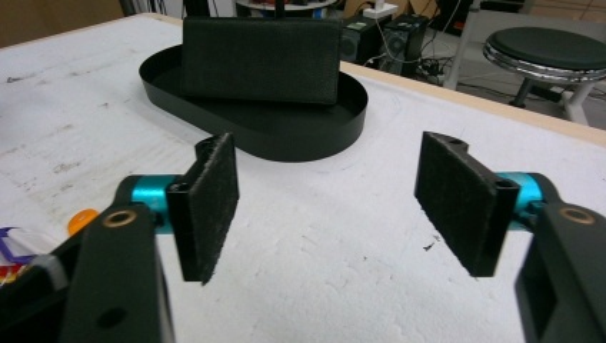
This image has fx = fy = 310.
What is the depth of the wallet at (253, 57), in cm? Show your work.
Physical span ≈ 18.3 cm
Edge pixels: (182, 54), (339, 62)
Span in pixels = √((339 − 182)² + (62 − 54)²) = 157 px
Distance from the camera = focal length × physical span ÷ span in pixels = 310 × 18.3 ÷ 157 = 36.1 cm
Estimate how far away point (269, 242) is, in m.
0.220
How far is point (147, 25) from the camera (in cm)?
60.7
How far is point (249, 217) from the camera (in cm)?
23.8
